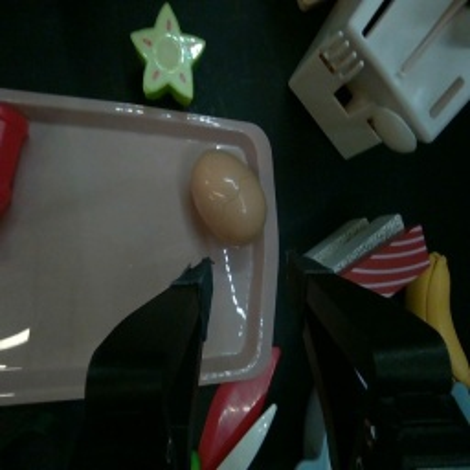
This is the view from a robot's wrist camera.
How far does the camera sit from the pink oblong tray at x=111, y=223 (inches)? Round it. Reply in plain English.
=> The depth of the pink oblong tray at x=111, y=223 is 8 in.
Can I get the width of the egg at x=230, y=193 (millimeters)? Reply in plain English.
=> In reality, the egg at x=230, y=193 is 47 mm wide.
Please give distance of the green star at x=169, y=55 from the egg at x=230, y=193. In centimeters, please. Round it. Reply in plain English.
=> Between the green star at x=169, y=55 and the egg at x=230, y=193, the distance is 8 cm.
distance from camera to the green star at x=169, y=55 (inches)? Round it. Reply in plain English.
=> The camera sees the green star at x=169, y=55 at a depth of 7 in.
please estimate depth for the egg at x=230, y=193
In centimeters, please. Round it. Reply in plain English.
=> In camera coordinates, the egg at x=230, y=193 has a depth of 18 cm.
